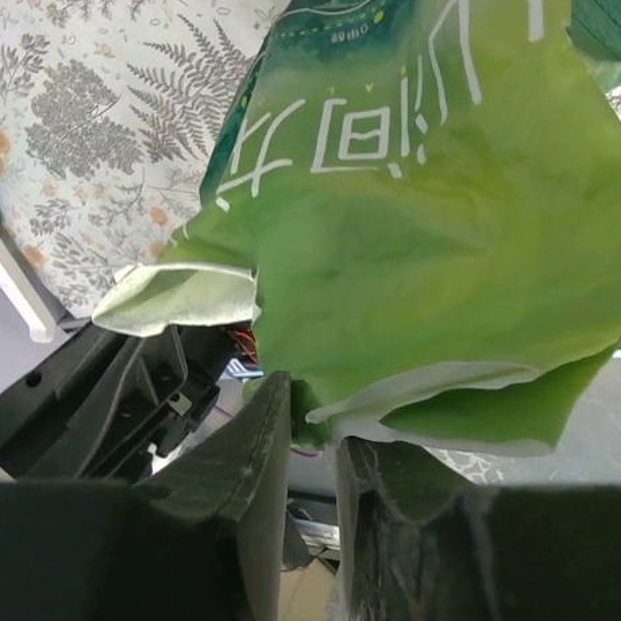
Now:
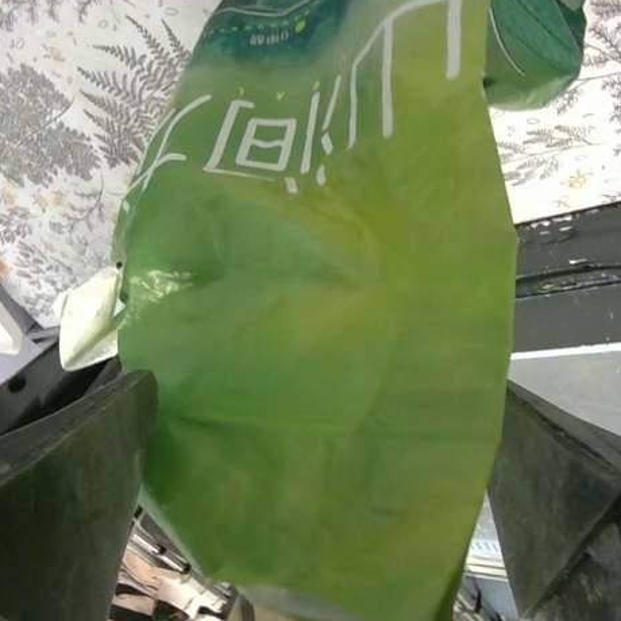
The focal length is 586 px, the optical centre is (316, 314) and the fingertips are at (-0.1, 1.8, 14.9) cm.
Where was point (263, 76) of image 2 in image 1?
[351, 71]
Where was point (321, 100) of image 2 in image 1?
[410, 84]
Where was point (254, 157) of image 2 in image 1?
[355, 150]
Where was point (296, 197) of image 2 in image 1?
[401, 181]
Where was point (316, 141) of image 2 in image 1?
[411, 123]
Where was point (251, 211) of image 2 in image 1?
[361, 202]
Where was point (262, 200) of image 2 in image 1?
[370, 189]
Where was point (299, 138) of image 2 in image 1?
[394, 124]
